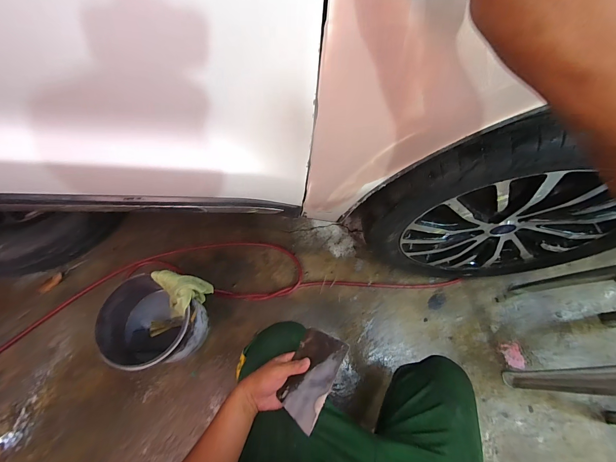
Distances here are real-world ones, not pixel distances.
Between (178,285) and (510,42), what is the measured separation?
0.778 m

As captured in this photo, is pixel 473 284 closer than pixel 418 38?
No

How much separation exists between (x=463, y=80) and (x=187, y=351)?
887 mm

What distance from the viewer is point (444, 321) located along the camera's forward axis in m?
0.978

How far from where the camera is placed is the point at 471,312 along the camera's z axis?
0.989 meters

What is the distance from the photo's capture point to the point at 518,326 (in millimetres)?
984

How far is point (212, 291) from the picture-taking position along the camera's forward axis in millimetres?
972

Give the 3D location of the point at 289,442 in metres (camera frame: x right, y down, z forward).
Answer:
(-0.031, 0.368, 0.515)

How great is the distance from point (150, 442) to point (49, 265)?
675 millimetres

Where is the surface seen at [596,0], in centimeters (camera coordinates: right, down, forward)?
(14.6, -11.6, 14.7)

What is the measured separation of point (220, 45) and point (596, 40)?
31.9cm

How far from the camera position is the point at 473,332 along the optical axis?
38.01 inches

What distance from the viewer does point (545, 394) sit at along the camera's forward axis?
88.8 centimetres

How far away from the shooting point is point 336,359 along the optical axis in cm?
48.0

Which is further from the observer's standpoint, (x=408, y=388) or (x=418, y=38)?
(x=408, y=388)

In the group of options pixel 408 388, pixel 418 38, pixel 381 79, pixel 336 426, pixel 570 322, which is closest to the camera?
pixel 418 38

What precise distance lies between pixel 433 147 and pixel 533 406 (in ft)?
3.105

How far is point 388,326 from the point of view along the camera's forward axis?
0.970 m

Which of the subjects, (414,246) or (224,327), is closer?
(414,246)

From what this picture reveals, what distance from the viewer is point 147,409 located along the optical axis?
89.0 cm

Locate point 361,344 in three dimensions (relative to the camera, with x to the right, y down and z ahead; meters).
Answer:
(0.171, 0.366, 0.951)

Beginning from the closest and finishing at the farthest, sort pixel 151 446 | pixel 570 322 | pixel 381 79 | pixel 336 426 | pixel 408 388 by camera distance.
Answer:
pixel 381 79
pixel 336 426
pixel 408 388
pixel 151 446
pixel 570 322

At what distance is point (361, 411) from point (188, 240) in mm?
841
